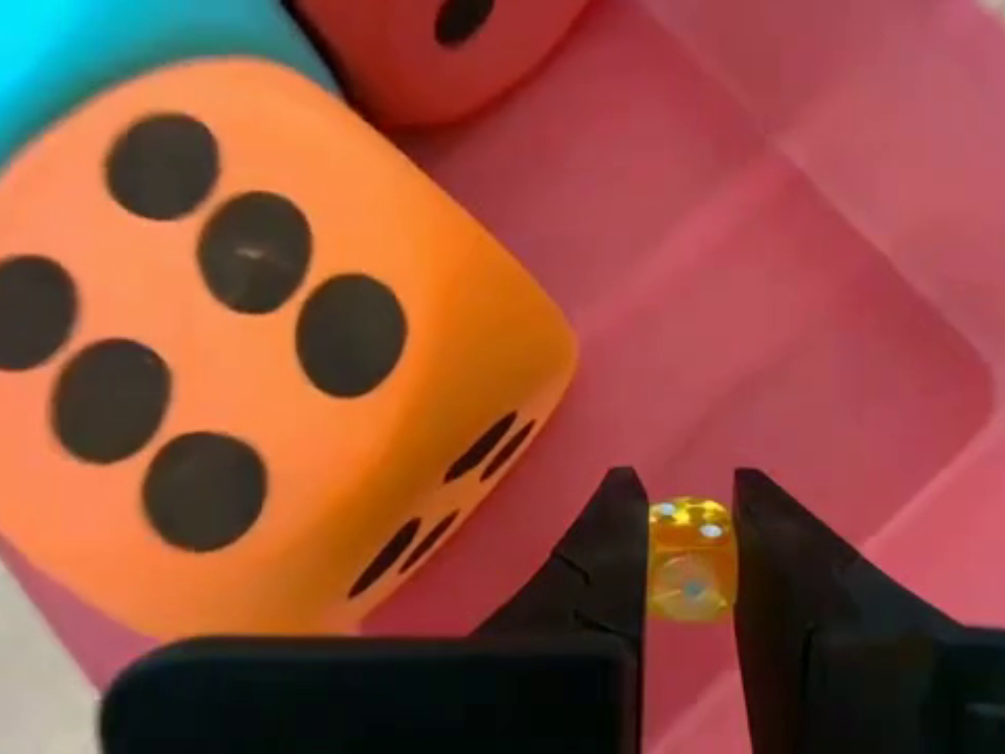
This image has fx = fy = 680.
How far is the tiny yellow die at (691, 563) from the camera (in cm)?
9.6
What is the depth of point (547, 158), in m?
0.18
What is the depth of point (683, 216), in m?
0.18
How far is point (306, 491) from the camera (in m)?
0.09
